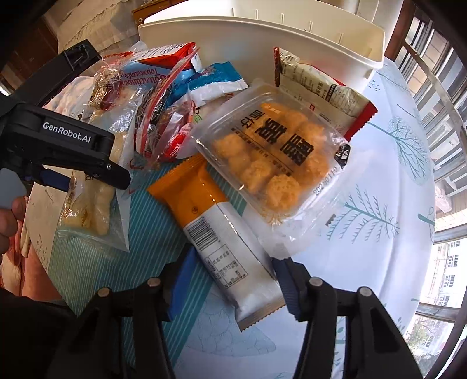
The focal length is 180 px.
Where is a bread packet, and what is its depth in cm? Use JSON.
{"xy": [229, 249], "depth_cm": 11.2}
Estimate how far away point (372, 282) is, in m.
0.109
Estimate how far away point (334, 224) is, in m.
0.128
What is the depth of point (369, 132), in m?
0.145
